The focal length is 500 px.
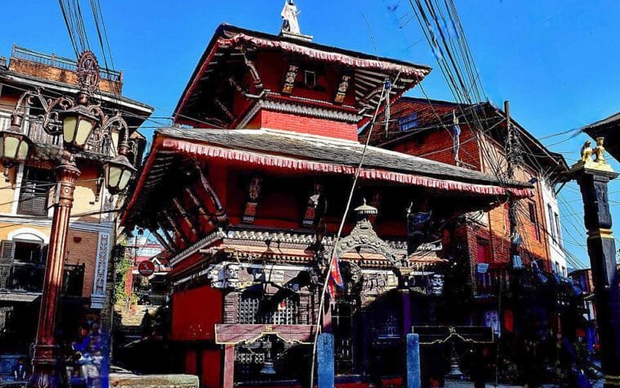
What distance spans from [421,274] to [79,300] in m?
15.9

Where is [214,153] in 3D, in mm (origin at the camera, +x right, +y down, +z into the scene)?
(-1754, -752, 9324)

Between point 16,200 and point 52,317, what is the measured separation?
61.1 ft

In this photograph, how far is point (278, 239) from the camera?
36.8 ft

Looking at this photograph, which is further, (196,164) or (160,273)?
(160,273)

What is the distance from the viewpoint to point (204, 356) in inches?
460

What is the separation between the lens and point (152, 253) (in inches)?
2590

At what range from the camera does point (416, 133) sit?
2383cm

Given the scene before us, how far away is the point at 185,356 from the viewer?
43.8 feet

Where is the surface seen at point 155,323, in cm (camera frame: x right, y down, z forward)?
(-587, 492, 1926)

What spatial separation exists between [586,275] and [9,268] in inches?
1367

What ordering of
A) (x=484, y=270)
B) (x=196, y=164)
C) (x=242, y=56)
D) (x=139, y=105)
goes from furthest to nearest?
(x=139, y=105), (x=484, y=270), (x=242, y=56), (x=196, y=164)

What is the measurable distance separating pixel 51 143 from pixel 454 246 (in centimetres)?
1834

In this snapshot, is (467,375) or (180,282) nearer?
(180,282)

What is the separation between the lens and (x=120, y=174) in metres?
7.45

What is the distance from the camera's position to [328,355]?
31.9 ft

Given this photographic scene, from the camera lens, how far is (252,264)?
10.8 metres

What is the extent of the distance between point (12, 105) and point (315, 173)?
16847mm

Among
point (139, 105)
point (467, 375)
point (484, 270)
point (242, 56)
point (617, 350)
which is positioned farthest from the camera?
point (139, 105)

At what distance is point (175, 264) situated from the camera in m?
15.0

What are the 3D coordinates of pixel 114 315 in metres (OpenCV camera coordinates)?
(-10.76, 6.68, 27.92)

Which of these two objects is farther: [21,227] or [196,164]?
[21,227]

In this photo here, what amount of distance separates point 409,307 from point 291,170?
3955 mm
